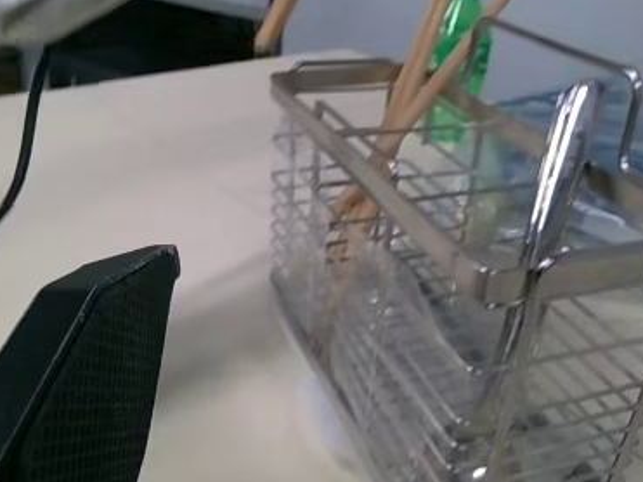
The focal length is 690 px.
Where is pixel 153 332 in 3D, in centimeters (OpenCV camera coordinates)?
(-2.2, 1.2, 9.0)

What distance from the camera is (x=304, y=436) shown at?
331 millimetres

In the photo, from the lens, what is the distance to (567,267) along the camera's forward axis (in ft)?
0.636

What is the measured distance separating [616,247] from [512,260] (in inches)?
1.37

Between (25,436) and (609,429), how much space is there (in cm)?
25.3

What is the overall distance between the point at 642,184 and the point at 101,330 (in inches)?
8.55

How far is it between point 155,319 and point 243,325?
1.060 ft

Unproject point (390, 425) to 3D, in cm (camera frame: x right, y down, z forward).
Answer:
(2.9, 7.8, 28.9)

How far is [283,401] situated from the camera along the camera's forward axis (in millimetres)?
351

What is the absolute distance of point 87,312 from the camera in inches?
2.83

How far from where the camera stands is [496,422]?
0.737 feet

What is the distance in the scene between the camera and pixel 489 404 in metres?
0.222

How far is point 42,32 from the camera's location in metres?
0.258

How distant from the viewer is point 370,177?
24.8 centimetres

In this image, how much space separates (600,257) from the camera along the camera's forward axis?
0.199 meters

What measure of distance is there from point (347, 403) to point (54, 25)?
20.9 cm

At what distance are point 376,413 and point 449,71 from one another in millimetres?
158

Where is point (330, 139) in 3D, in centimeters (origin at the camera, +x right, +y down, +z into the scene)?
(0.4, -4.0, 27.0)
